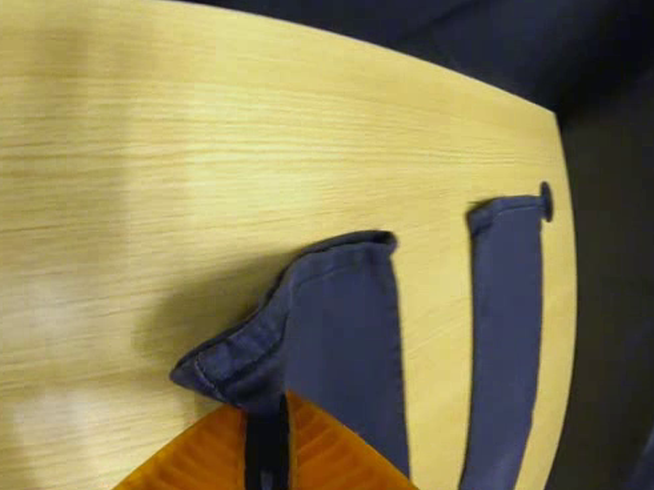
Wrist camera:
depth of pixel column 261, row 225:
20.2 centimetres.
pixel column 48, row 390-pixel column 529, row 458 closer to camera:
Pixel column 48, row 390.
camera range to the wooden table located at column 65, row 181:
13.8 centimetres.
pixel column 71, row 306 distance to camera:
13.9 centimetres.
